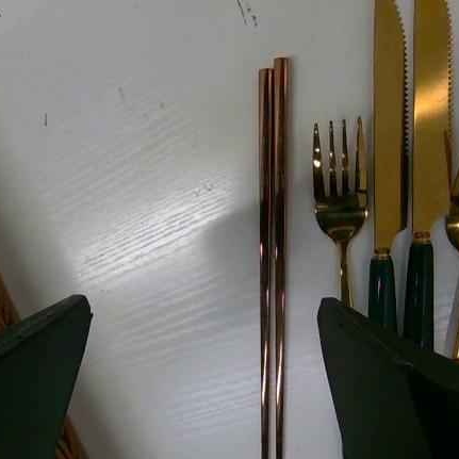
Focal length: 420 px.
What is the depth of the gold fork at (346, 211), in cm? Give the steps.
True size ~ 2.3 cm
Opposite edges: (315, 211), (366, 211)
Size in pixels = 366 - 315 = 51 px
Depth = focal length * true size / size in pixels = 420 * 2.3 / 51 = 18.9 cm
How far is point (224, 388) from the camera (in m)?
0.233
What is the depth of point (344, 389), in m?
0.118
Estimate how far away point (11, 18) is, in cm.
21.6
